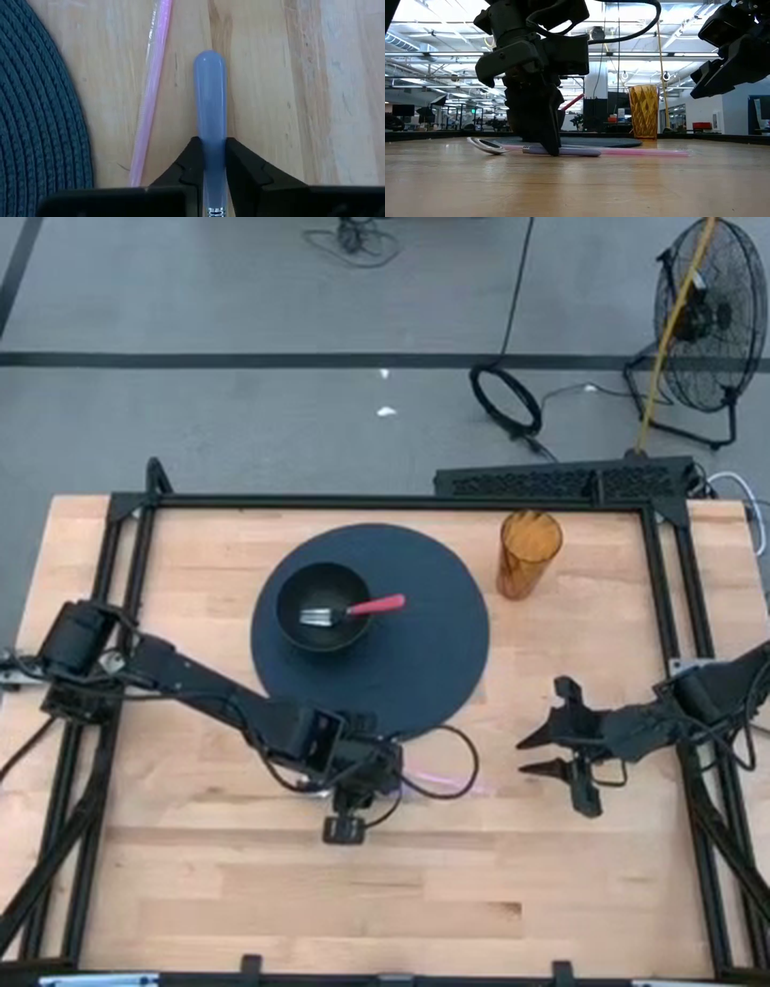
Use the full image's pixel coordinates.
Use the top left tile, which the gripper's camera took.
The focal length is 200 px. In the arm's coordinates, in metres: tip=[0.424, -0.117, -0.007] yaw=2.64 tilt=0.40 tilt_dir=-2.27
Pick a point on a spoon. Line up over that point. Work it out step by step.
Spoon: pixel (210, 96)
Spot straight below the gripper: (212, 144)
Error right in the image ≈ -0.005 m
Error up in the image ≈ 0.025 m
Image right, in the arm's axes = (cos(yaw), sin(yaw)) = (cos(2.64), sin(2.64)) = (-0.877, 0.481)
Image up, in the arm's axes = (-sin(yaw), cos(yaw)) = (-0.481, -0.877)
Move = error right * image right + error up * image up = -0.005 * (-0.877, 0.481) + 0.025 * (-0.481, -0.877) = (-0.008, -0.024) m
Goal = tip + move = (0.424, -0.117) + (-0.008, -0.024) = (0.416, -0.141) m
Distance to move = sqrt((-0.008)^2 + (-0.024)^2) = 0.025 m
Lined up before the move (within 0.02 m)? 0.025 >= 0.02, so no
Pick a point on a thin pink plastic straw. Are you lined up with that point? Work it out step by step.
Thin pink plastic straw: pixel (150, 96)
Spot straight below the gripper: (212, 144)
Error right in the image ≈ -0.032 m
Error up in the image ≈ 0.026 m
Image right, in the arm's axes = (cos(yaw), sin(yaw)) = (cos(2.64), sin(2.64)) = (-0.877, 0.481)
Image up, in the arm's axes = (-sin(yaw), cos(yaw)) = (-0.481, -0.877)
Move = error right * image right + error up * image up = -0.032 * (-0.877, 0.481) + 0.026 * (-0.481, -0.877) = (0.016, -0.038) m
Goal = tip + move = (0.424, -0.117) + (0.016, -0.038) = (0.440, -0.155) m
Distance to move = sqrt(0.016^2 + (-0.038)^2) = 0.041 m
Lined up (within 0.02 m)? 0.041 >= 0.02, so no
